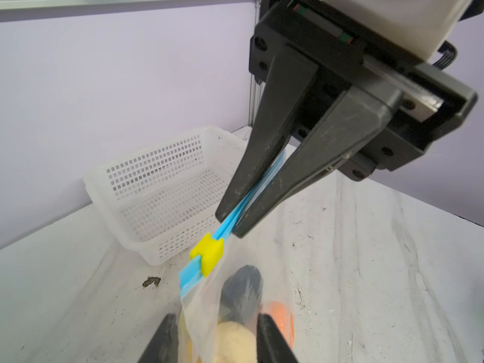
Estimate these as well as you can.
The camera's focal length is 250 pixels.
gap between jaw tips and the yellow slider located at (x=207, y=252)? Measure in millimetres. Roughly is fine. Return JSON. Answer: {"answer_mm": 29}
